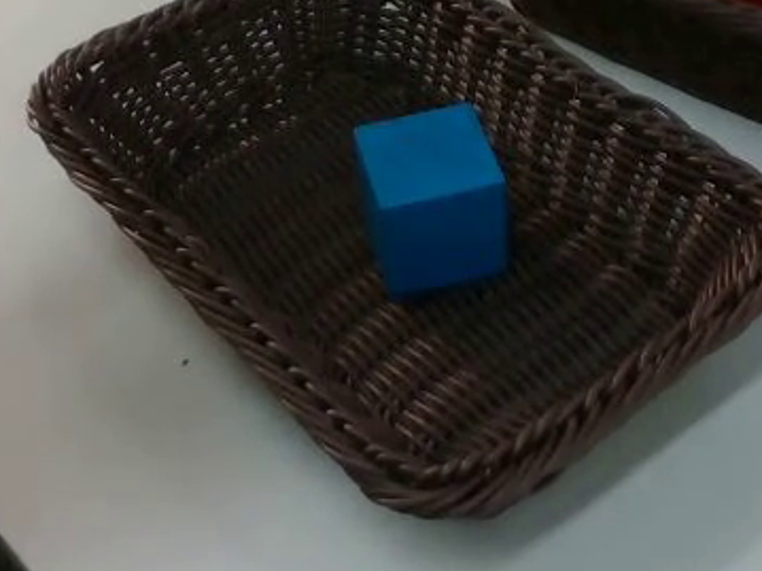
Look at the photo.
What's the blue cube's width? Give it in cm. -> about 5.3 cm
Tell me the distance from the viewpoint to the blue cube. Give it in cm. -> about 48.5 cm
